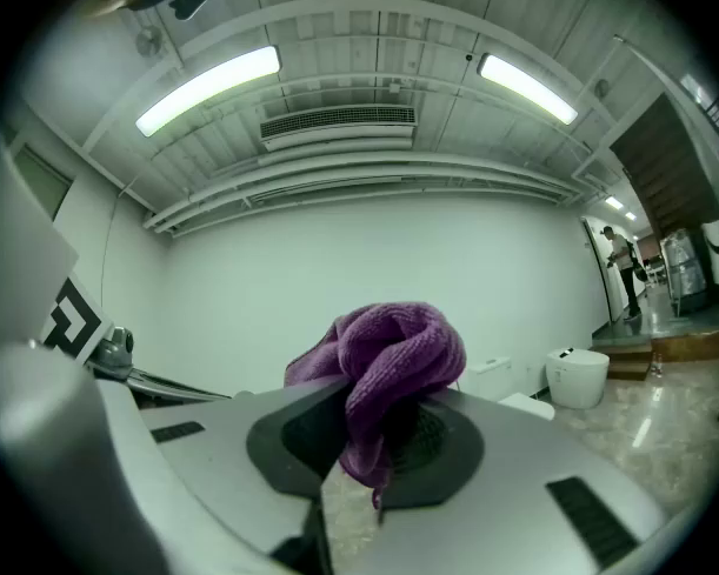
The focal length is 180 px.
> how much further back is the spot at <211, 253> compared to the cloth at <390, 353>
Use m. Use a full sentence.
Measured from the camera, the spot at <211, 253> sits behind the cloth at <390, 353> by 1.72 m.
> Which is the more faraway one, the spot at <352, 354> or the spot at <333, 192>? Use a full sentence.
Measured from the camera, the farther of the spot at <352, 354> and the spot at <333, 192> is the spot at <333, 192>.
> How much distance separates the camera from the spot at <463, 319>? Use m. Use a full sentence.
The distance from the camera to the spot at <463, 319> is 1.54 m.
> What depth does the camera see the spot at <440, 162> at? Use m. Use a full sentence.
The image puts the spot at <440, 162> at a depth of 1.53 m.
